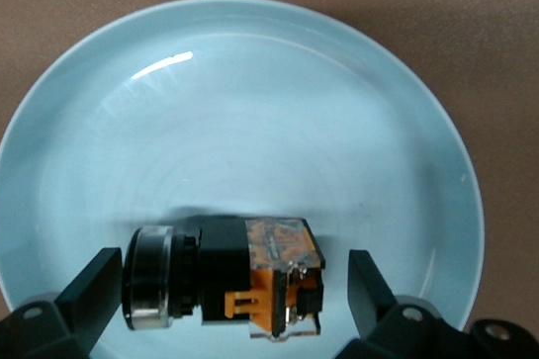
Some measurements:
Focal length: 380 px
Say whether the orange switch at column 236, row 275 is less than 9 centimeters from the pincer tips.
Yep.

